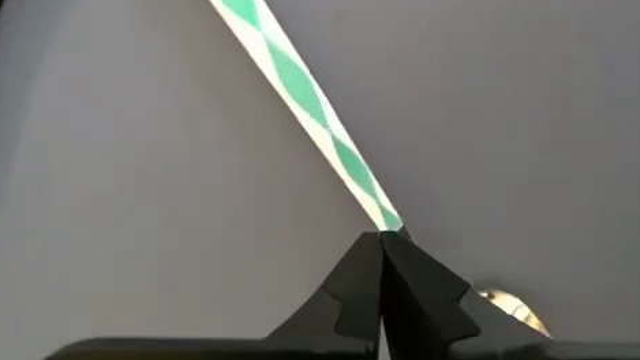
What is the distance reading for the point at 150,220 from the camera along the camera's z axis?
0.136 m

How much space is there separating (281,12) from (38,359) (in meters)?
0.132

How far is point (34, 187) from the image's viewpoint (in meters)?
0.140

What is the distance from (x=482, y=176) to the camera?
0.411ft

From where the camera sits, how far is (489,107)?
0.407 feet

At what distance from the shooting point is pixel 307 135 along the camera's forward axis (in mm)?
130

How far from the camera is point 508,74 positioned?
0.403ft

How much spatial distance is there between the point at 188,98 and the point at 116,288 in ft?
0.206

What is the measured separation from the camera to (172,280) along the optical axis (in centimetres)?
13.7

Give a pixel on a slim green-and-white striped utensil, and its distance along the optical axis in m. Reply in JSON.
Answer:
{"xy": [292, 79], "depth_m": 0.121}

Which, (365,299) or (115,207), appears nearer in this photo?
(365,299)

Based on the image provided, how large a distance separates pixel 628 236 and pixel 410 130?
6.9cm

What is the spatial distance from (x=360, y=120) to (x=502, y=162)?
0.139 ft

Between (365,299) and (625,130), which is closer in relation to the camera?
(365,299)

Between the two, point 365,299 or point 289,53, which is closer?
point 365,299

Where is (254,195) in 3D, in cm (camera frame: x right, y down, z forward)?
(-1.9, 0.5, 13.2)

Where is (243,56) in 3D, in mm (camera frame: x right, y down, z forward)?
(-22, -36, 130)

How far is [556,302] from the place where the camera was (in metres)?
0.125
